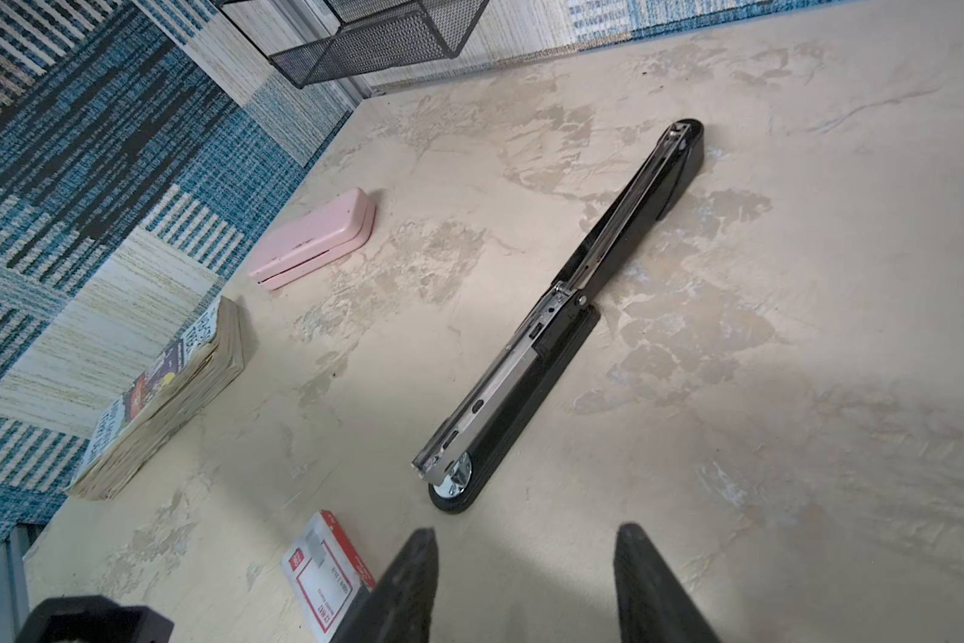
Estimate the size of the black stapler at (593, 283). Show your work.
Actual size ~ 28.1 cm
Opposite edges: (430, 497), (702, 142)
Size in the image = sqrt((702 - 430)**2 + (497 - 142)**2) = 447 px
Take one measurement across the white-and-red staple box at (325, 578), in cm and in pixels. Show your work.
Actual size ~ 5.1 cm
Opposite edges: (294, 594), (362, 560)
Size in the image = sqrt((362 - 294)**2 + (594 - 560)**2) = 76 px
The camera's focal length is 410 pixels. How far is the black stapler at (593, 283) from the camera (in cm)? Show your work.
Distance from the camera = focal length * actual size / size in the image = 410 * 28.1 / 447 = 25.8 cm
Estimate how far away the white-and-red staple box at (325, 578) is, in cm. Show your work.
Distance from the camera = focal length * actual size / size in the image = 410 * 5.1 / 76 = 27.5 cm
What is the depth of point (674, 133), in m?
0.281
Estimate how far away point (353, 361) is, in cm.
36.2
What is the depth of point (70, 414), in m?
0.525
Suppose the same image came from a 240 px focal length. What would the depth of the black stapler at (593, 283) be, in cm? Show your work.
Distance from the camera = focal length * actual size / size in the image = 240 * 28.1 / 447 = 15.1 cm
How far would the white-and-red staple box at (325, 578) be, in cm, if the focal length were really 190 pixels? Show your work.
Distance from the camera = focal length * actual size / size in the image = 190 * 5.1 / 76 = 12.7 cm
